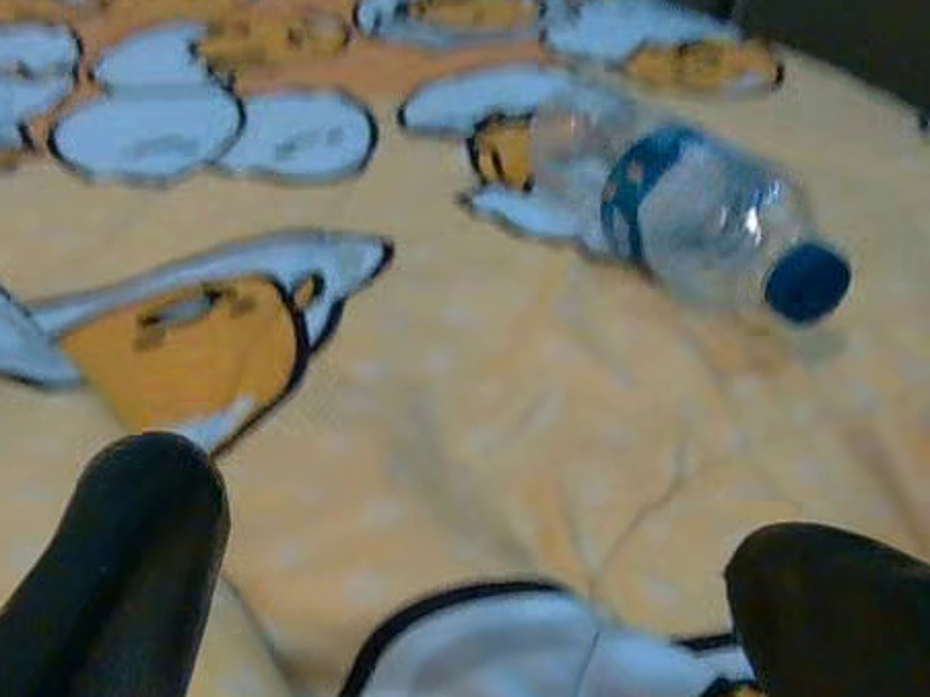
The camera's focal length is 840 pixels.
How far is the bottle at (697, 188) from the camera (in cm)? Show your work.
Actual span ≈ 6.3 cm
Edge pixels: (654, 275), (721, 142)
Span in pixels = √((721 - 654)² + (275 - 142)²) = 149 px
Distance from the camera = focal length × actual span / span in pixels = 840 × 6.3 / 149 = 35.5 cm
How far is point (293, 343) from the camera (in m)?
0.335
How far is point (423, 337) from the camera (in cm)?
34.5
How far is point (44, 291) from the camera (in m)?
0.364
